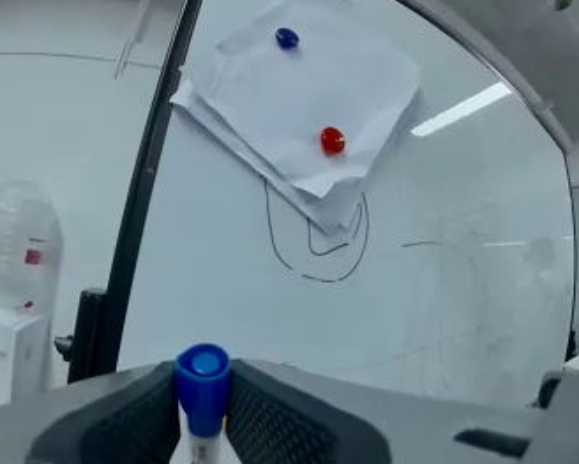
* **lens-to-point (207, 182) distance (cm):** 23.1
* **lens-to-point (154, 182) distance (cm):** 21.0
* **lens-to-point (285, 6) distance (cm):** 29.8
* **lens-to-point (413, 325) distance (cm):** 32.7
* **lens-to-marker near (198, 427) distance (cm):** 9.7
